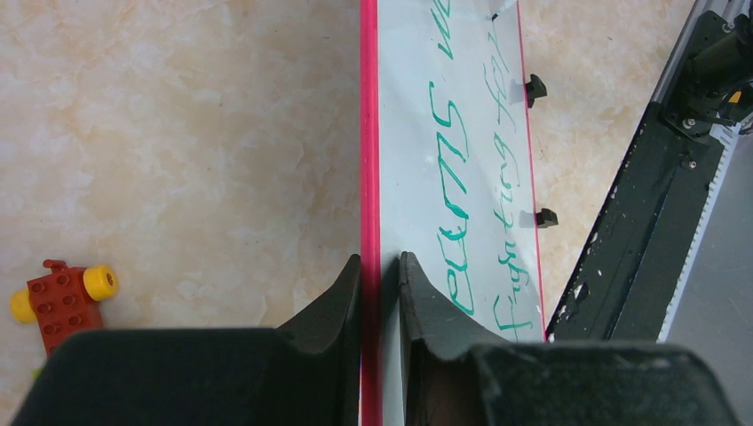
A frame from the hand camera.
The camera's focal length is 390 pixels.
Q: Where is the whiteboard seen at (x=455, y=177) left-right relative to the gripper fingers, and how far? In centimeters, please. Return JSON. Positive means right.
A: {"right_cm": 4}
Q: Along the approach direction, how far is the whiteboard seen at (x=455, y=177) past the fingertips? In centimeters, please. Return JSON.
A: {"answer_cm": 7}
